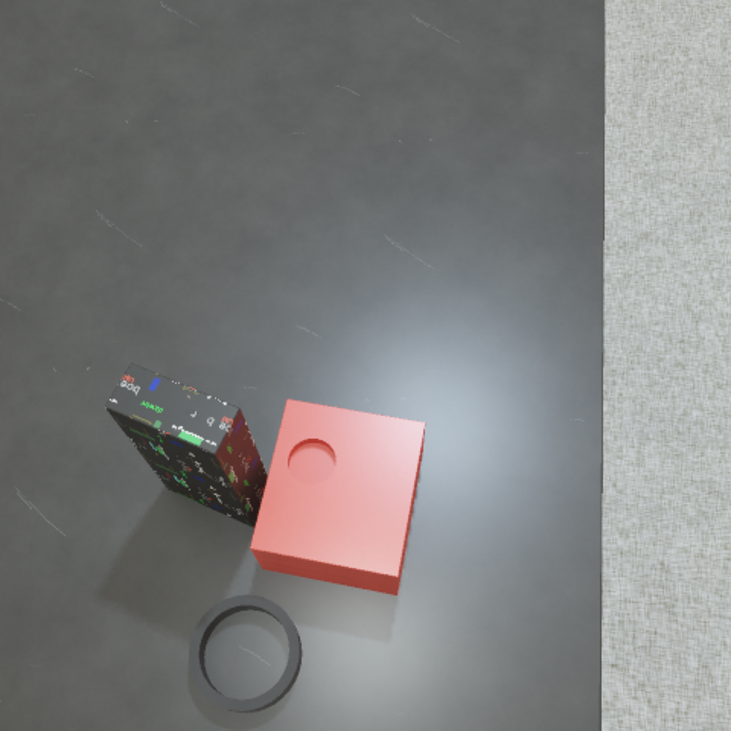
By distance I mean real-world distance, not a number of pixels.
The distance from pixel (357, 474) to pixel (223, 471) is 132 mm.
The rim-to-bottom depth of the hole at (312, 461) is 11 mm.
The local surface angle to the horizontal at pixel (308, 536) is 0°.
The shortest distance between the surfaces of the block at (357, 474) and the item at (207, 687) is 27 mm.
